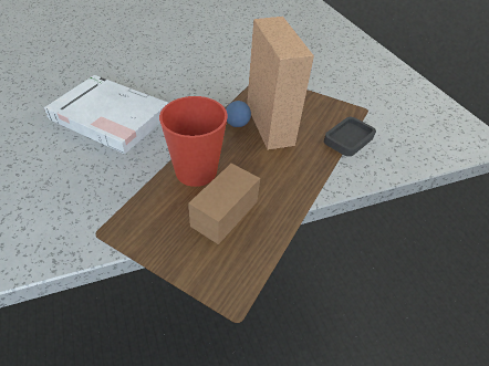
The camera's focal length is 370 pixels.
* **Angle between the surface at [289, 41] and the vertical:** 90 deg
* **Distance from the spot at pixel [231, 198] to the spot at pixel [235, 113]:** 0.175 m
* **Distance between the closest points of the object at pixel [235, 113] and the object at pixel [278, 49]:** 0.008 m
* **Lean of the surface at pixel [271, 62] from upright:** 0 deg
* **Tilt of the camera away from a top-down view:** 43 deg
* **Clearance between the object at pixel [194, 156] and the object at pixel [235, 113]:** 0.068 m
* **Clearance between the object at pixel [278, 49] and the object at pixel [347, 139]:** 0.045 m
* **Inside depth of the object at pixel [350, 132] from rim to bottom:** 0.008 m
